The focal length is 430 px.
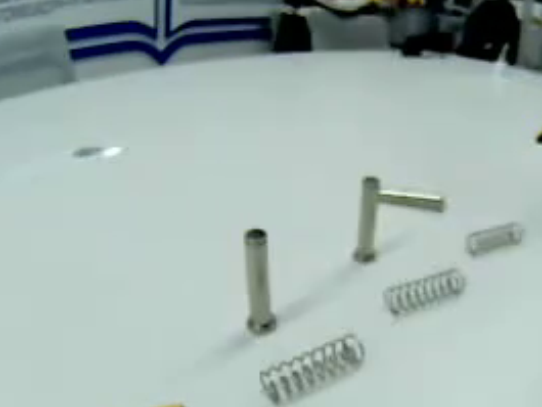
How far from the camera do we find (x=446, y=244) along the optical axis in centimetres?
30.4

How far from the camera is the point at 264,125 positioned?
58.4 cm

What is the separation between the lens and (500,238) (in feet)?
0.97

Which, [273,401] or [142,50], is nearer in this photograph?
[273,401]

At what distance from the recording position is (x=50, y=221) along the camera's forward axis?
344mm

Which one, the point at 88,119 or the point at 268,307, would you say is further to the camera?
the point at 88,119

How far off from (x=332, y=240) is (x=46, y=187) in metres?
0.30

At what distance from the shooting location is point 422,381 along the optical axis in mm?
190

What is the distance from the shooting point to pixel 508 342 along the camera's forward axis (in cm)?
20.7

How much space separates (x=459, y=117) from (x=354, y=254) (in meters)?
0.47

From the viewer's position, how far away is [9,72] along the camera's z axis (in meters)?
0.92

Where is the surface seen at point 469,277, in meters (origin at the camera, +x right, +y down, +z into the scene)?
(0.131, 0.050, 0.265)

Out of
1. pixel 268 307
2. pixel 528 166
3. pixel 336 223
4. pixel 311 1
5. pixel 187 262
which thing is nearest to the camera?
pixel 268 307

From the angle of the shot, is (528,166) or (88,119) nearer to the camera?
(528,166)

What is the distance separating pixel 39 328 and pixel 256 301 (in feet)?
0.45

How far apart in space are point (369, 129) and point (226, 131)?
0.19 m

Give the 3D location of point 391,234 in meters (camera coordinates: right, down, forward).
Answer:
(0.092, 0.024, 0.321)

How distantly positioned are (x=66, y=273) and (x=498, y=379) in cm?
27.7

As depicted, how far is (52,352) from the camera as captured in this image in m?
0.21

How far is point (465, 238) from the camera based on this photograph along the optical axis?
30.9 cm

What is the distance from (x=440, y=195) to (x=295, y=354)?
0.24 metres

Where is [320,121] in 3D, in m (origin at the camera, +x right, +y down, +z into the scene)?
(0.067, -0.115, 0.599)

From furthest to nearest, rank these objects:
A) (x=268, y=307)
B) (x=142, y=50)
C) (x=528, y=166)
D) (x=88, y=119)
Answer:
1. (x=142, y=50)
2. (x=88, y=119)
3. (x=528, y=166)
4. (x=268, y=307)
